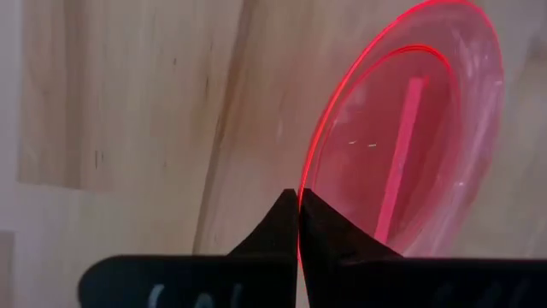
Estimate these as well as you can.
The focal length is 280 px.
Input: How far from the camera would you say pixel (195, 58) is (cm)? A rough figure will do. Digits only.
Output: 13
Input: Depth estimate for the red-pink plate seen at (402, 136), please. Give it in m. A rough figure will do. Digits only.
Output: 0.17
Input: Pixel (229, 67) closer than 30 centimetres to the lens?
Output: yes
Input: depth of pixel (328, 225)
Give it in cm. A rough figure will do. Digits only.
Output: 7
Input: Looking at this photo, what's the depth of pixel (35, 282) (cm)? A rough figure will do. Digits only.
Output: 15
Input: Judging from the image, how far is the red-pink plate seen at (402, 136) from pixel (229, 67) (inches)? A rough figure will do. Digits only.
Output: 4
